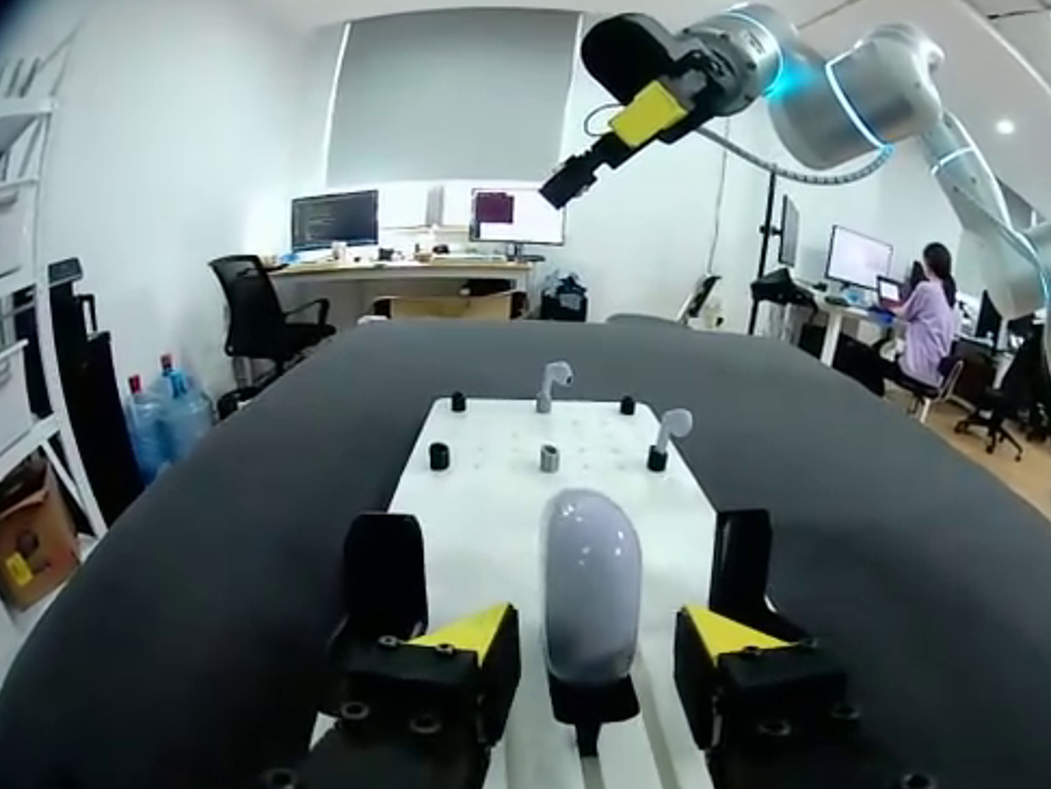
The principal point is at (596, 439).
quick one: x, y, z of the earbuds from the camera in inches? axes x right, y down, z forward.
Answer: 1.6, -0.1, 9.8
